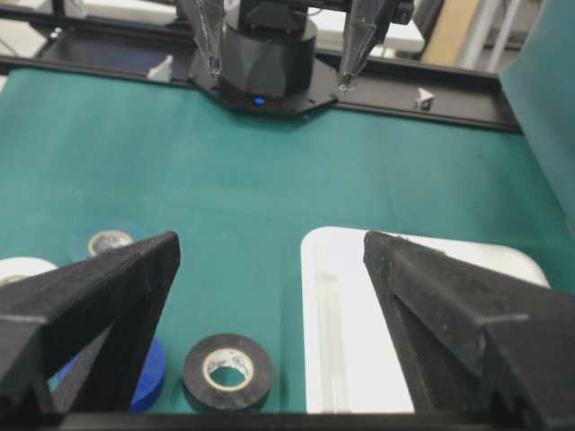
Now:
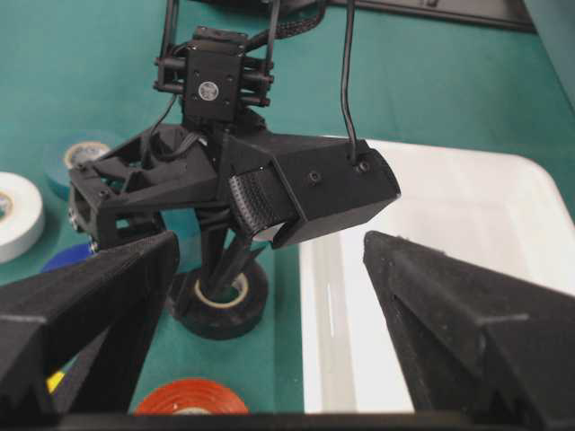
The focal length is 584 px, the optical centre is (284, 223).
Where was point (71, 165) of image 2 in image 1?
[94, 251]
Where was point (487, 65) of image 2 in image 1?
[477, 163]
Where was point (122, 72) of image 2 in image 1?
[142, 167]
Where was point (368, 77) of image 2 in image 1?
[367, 174]
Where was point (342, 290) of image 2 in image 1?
[344, 372]
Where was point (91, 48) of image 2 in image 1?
[114, 145]
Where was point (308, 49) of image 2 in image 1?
[312, 148]
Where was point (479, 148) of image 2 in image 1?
[471, 239]
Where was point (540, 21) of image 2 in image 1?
[525, 124]
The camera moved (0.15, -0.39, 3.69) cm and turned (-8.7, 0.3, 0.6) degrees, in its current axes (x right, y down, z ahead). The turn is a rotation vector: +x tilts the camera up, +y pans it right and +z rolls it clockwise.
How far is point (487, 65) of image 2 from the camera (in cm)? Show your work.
Match in image 1: (477, 163)
Lens distortion: small
With the camera's turn undone = (477, 163) rotated by (8.7, -0.3, -0.6) degrees = (478, 69)
Parallax in x = 478 − 487 = -9 px, too small to triangulate
Depth by eye ≈ 67.8 cm
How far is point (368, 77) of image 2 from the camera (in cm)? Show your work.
Match in image 1: (367, 174)
Lens distortion: small
With the camera's turn undone = (367, 174) rotated by (8.7, -0.3, -0.6) degrees = (365, 82)
Parallax in y = 82 − 77 = 5 px, too small to triangulate
Depth by eye ≈ 62.3 cm
